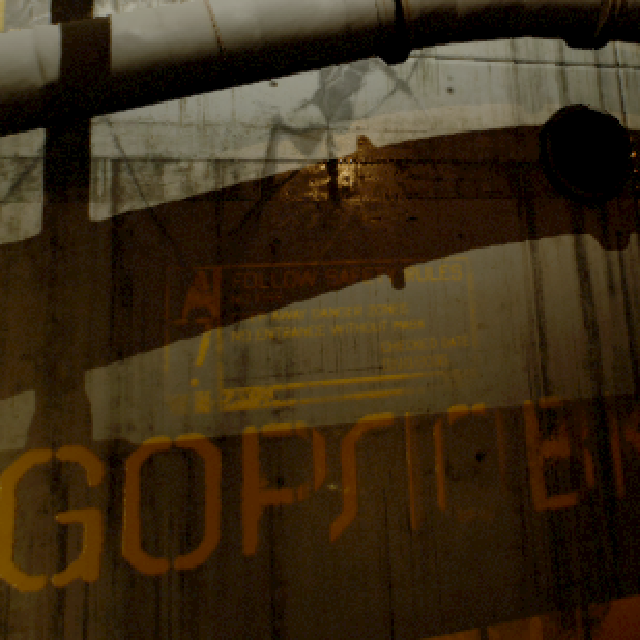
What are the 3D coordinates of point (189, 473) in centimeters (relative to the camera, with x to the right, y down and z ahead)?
(-78, 91, 454)

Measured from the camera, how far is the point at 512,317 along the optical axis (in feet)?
16.1

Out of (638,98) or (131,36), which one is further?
(638,98)

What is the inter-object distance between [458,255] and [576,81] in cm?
183

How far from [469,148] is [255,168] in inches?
64.3

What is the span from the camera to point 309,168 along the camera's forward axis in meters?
4.67

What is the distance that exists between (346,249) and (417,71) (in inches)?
59.1

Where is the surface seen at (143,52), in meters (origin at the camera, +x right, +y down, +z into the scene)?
(-0.89, -1.37, 3.31)

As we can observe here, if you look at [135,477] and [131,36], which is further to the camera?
[135,477]

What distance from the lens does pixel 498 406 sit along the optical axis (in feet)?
16.0

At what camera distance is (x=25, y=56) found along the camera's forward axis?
10.6 ft

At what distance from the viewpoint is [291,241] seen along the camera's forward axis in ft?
15.2

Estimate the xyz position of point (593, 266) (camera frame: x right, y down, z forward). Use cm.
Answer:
(216, -43, 502)

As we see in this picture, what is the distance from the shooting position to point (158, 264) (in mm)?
4513

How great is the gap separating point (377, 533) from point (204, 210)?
2451mm

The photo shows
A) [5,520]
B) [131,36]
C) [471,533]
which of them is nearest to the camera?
[131,36]

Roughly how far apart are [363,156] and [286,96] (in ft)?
2.31

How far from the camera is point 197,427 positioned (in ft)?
14.9

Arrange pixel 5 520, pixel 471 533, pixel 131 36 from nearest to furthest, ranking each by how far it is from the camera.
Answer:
1. pixel 131 36
2. pixel 5 520
3. pixel 471 533

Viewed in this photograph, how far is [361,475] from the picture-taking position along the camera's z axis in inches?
186

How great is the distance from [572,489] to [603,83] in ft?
10.5

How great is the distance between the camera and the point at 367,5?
11.4 ft
